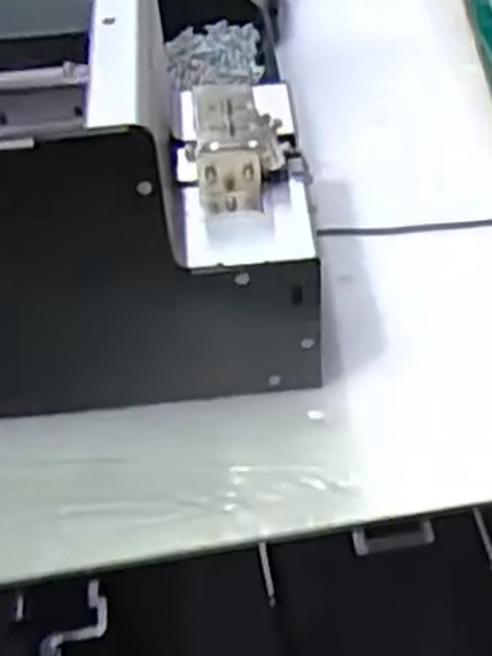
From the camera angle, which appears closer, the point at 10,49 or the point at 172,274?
the point at 172,274

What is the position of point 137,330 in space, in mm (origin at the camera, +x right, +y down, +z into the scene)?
(-43, 1, 404)

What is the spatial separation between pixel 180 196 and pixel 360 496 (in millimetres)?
142

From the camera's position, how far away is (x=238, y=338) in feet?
1.350

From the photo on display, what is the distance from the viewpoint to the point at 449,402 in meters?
0.428

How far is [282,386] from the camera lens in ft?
1.418

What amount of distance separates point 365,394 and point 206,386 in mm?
69

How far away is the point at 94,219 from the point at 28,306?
1.93 inches

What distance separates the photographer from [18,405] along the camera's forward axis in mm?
428

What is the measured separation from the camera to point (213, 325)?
0.406m

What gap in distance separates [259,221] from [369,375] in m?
0.088

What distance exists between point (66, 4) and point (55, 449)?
0.613 feet

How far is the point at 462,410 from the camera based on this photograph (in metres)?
0.425

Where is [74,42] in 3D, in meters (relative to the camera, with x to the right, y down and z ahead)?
(-0.074, -0.123, 0.444)

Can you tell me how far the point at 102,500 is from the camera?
1.323 feet

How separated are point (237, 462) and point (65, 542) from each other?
7.5 cm

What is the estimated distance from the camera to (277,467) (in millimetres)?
406

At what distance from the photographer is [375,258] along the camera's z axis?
491 mm

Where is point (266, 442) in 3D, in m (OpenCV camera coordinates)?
(0.008, 0.048, 0.415)
